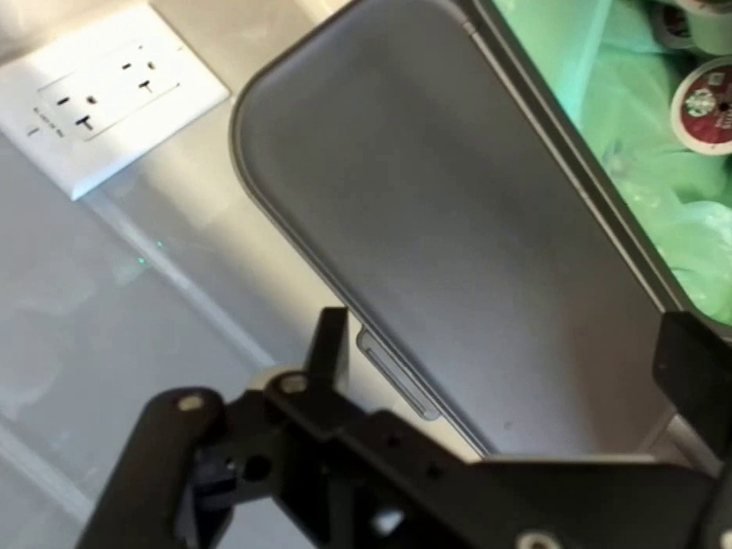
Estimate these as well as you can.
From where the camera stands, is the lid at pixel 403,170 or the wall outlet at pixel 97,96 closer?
The lid.
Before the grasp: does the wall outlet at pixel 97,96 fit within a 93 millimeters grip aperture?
yes
